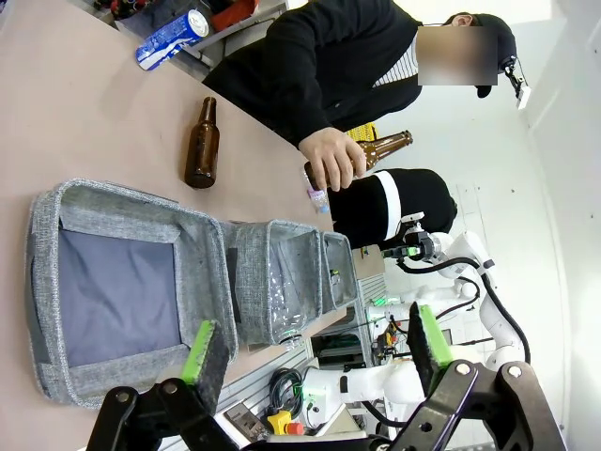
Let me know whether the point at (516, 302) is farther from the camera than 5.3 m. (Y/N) N
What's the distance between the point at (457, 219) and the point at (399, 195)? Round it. ~2.0 m
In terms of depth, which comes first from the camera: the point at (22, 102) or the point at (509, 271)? I'd say the point at (22, 102).
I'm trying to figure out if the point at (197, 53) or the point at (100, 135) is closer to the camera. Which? It looks like the point at (100, 135) is nearer.
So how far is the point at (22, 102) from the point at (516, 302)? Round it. I'd say 3.8 m.
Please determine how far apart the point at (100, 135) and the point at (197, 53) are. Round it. Just about 2.1 m.
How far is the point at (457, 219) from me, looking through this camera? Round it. Depth: 3.3 m.
